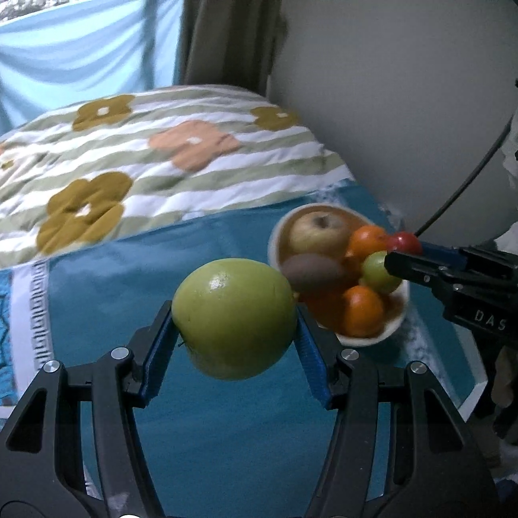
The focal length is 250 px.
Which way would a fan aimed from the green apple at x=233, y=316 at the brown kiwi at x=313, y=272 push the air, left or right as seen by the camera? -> right
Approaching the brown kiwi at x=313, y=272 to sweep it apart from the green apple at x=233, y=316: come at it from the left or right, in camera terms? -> left
